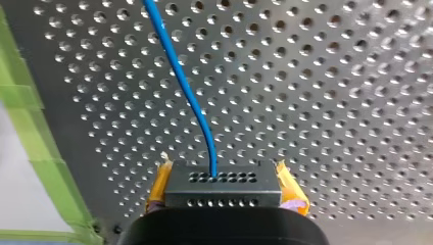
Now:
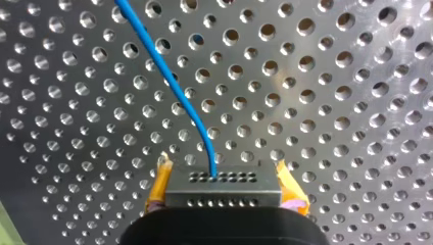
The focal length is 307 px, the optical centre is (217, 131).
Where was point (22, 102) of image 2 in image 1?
[73, 26]
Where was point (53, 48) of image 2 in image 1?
out of view
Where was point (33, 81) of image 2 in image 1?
[84, 7]
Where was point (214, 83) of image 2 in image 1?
[235, 11]
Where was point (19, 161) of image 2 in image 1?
[65, 82]
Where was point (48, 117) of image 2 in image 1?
[94, 41]
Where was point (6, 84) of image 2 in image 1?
[61, 9]
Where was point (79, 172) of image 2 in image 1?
[116, 91]
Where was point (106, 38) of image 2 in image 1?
out of view
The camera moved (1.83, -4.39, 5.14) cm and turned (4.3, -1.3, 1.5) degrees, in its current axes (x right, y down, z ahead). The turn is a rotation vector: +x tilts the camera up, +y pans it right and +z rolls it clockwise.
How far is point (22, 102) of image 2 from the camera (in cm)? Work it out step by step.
Match in image 1: (73, 26)
Lens distortion: small
Corrected for the turn = (73, 26) rotated by (-4.3, 1.3, -1.5) degrees = (82, 56)
Shift in x = 82 - 22 = 60 px
Pixels from centre = 82 - 217 = -135 px
Depth = (focal length · move right - pixels from centre · move ahead) / shift = (307 · 1.83 - (-135) · 5.14) / 60 = (561.81 - (-693.9)) / 60 = 1255.71 / 60 = 20.9 cm
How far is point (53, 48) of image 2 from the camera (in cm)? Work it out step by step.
Match in image 1: out of view, so can't triangulate
Estimated depth ≈ 18.8 cm
